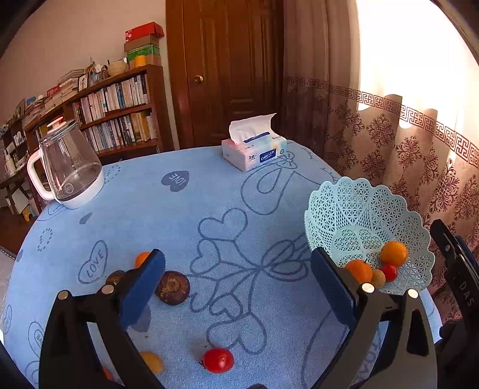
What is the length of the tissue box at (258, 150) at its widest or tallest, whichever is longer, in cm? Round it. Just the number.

15

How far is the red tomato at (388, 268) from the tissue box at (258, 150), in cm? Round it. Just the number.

32

